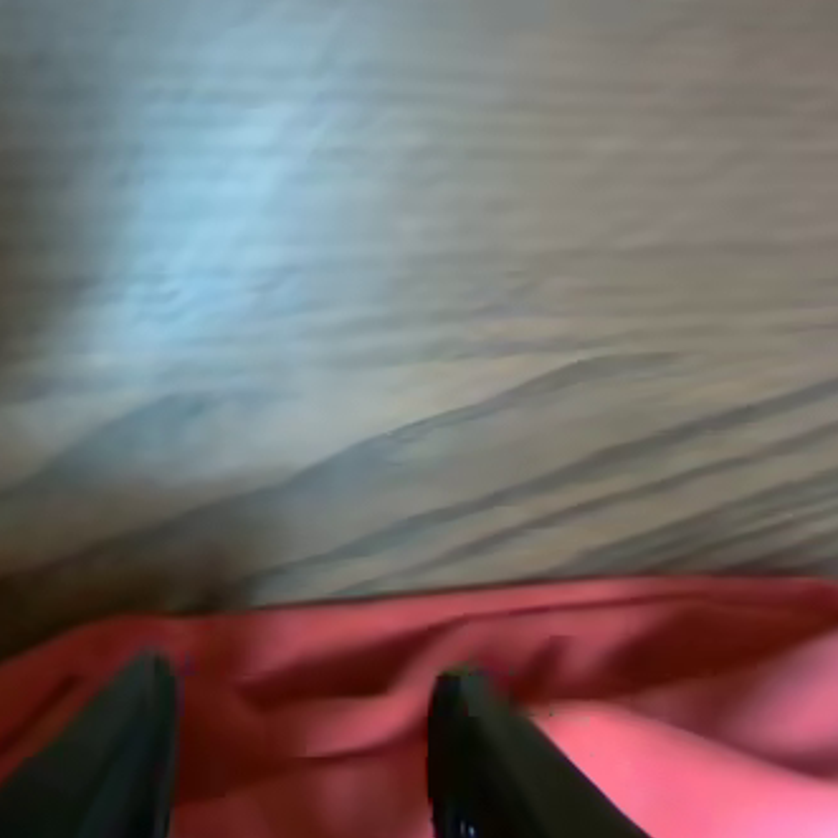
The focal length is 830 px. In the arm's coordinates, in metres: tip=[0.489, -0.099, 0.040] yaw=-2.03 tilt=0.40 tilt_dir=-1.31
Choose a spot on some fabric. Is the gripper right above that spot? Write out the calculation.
Fabric: pixel (793, 720)
Spot straight below the gripper: (217, 546)
Offset right in the picture ≈ 0.107 m
Offset up in the picture ≈ -0.038 m
Picture right, in the arm's axes = (cos(yaw), sin(yaw)) = (cos(-2.03), sin(-2.03)) = (-0.443, -0.896)
Picture up, in the arm's axes = (-sin(yaw), cos(yaw)) = (0.896, -0.443)
Move = offset right × picture right + offset up × picture up = 0.107 × (-0.443, -0.896) + (-0.038) × (0.896, -0.443) = (-0.081, -0.079) m
Target = tip + move = (0.489, -0.099) + (-0.081, -0.079) = (0.408, -0.178) m
Length of the move = √((-0.081)² + (-0.079)²) = 0.113 m
Lined up (within 0.02 m)? 0.113 ≥ 0.02, so no
